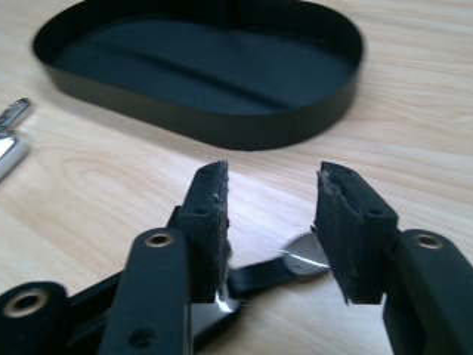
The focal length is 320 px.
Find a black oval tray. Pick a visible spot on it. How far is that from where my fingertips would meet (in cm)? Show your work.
Where the fingertips would meet: pixel (271, 196), depth ≈ 11.2 cm
Black oval tray: pixel (228, 70), depth ≈ 27.0 cm
Forward = object depth − fingertip depth = 27.0 − 11.2 = 15.8 cm
Right of the fingertips ≈ -2.4 cm
Down from the fingertips ≈ -9.6 cm
Total distance = √(forward² + right² + down²) = √(15.8² + (-2.4)² + (-9.6)²) = 18.6 cm
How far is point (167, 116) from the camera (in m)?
0.216
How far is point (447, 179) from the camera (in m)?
0.180
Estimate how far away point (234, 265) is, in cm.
16.0
